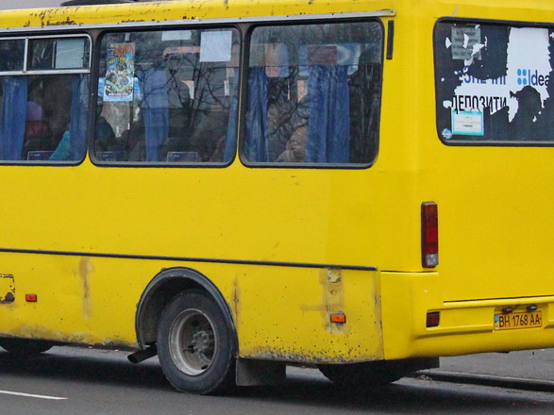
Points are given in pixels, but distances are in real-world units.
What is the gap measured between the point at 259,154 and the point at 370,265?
51.8 inches

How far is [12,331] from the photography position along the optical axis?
12.9 m

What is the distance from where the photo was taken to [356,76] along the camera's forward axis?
10.9 metres

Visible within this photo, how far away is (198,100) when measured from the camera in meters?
11.8

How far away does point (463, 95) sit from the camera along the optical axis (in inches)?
433

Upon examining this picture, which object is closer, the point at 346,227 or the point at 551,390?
the point at 346,227

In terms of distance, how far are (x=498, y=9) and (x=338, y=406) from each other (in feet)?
10.0

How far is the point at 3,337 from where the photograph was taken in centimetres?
1304

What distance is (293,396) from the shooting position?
12143 millimetres

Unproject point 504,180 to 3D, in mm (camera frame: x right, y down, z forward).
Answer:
(1585, -189, 11140)

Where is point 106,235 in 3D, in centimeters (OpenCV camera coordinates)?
(-133, 22, 1228)

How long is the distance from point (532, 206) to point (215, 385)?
104 inches

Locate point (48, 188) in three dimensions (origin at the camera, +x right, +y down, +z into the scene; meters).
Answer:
(-1.83, -0.15, 12.65)

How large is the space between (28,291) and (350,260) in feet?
10.4

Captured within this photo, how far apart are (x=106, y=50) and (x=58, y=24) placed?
549 mm

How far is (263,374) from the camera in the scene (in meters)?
11.8

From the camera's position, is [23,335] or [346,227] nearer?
[346,227]

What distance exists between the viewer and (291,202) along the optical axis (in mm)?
11199

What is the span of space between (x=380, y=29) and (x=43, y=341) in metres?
4.47

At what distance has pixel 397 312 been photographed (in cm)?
1053
